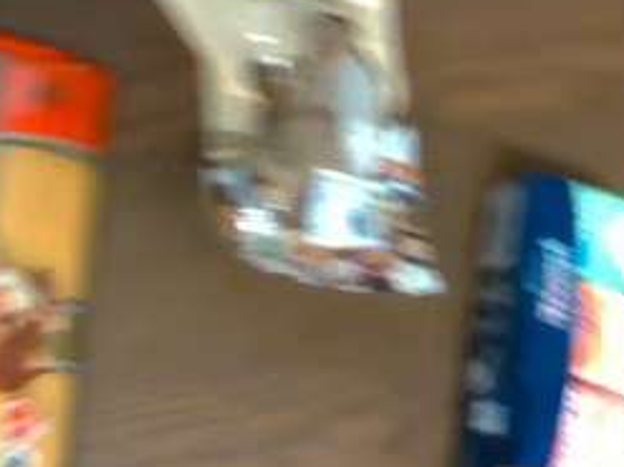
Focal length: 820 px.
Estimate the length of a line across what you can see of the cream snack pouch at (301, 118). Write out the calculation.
Actual size ≈ 12.6 cm
Edge pixels: (202, 134), (407, 101)
Apparent size = sqrt((407 - 202)^2 + (134 - 101)^2) = 208 px
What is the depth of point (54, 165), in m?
0.40
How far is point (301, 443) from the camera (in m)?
0.41
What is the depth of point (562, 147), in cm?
50.0
